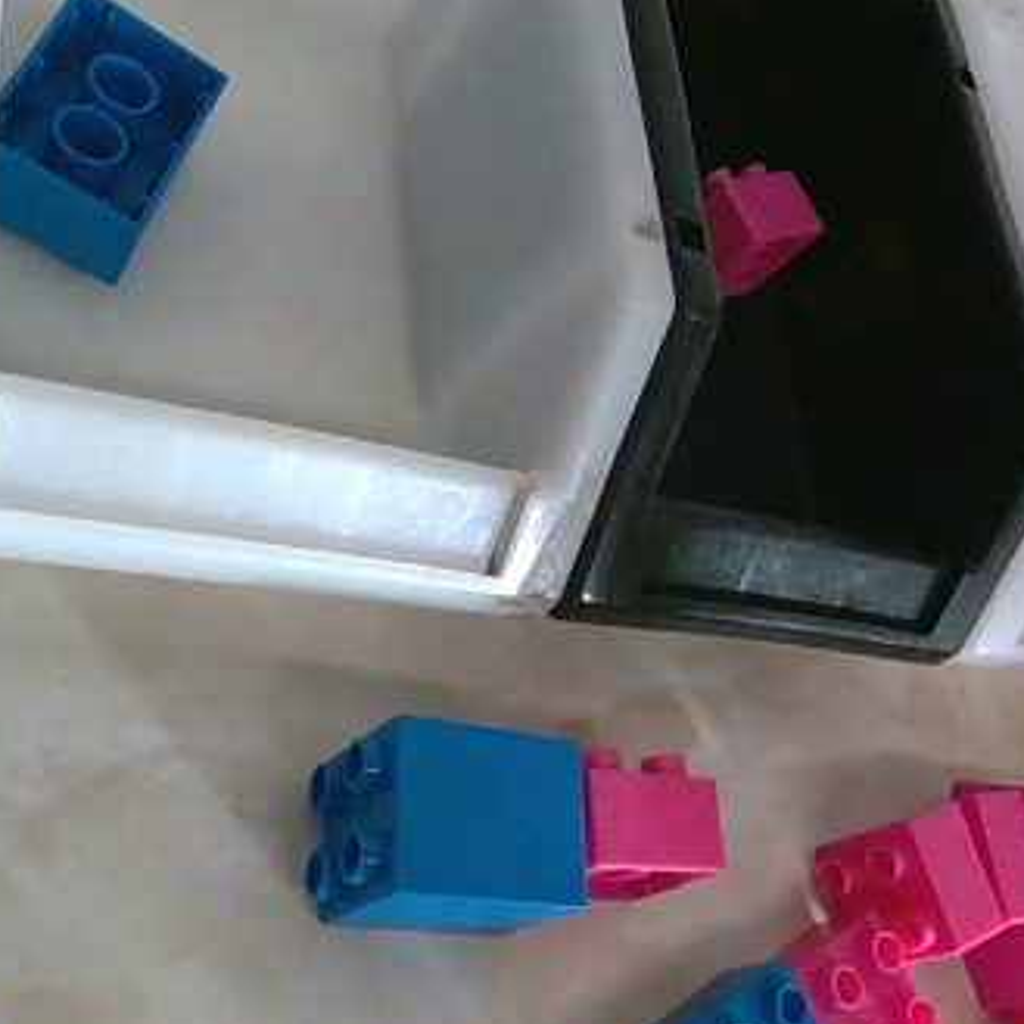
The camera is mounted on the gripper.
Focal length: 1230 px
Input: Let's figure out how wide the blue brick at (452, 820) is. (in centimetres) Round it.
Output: 5 centimeters
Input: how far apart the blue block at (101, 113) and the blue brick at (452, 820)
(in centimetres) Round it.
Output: 15 centimeters
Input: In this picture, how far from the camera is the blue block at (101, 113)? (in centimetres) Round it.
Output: 23 centimeters
